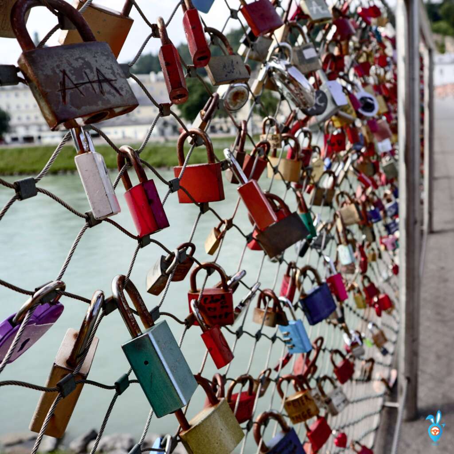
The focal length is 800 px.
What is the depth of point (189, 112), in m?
0.768
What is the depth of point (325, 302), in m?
0.702
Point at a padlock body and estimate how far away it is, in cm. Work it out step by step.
Position in the image: (76, 83)
Edge pixels: (19, 67), (137, 102)
Apparent size = sqrt((137 - 19)^2 + (102 - 67)^2) = 123 px
Physical size: about 5.7 cm
Distance = focal length * physical size / apparent size = 800 * 5.7 / 123 = 37.1 cm
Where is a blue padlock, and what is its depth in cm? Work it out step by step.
Position in the image: (315, 298)
Edge pixels: (305, 266), (322, 320)
Apparent size = sqrt((322 - 305)^2 + (320 - 266)^2) = 57 px
Physical size: about 4.9 cm
Distance = focal length * physical size / apparent size = 800 * 4.9 / 57 = 68.8 cm
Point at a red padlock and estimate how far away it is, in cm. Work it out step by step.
Position in the image: (142, 196)
Edge pixels: (124, 145), (154, 231)
Apparent size = sqrt((154 - 124)^2 + (231 - 145)^2) = 91 px
Physical size: about 5.0 cm
Distance = focal length * physical size / apparent size = 800 * 5.0 / 91 = 44.0 cm
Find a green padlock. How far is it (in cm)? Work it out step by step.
Position in the image: (154, 354)
Edge pixels: (117, 276), (178, 408)
Apparent size = sqrt((178 - 117)^2 + (408 - 276)^2) = 145 px
Physical size: about 7.6 cm
Distance = focal length * physical size / apparent size = 800 * 7.6 / 145 = 41.9 cm
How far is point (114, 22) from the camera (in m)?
0.427
